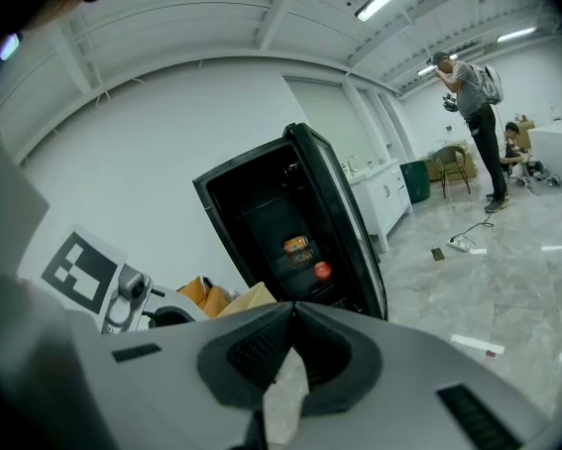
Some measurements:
- the point at (239,328) distance to camera: 6.3 centimeters.
- the fridge seen at (268,224) distance to camera: 76.5 centimeters.
- the point at (393,152) distance to camera: 274.1 centimeters.
- the point at (265,225) distance to camera: 76.4 centimeters.
- the point at (294,288) distance to camera: 78.9 centimeters.
- the point at (275,136) distance to camera: 135.7 centimeters.
- the point at (298,221) camera distance: 78.2 centimeters.
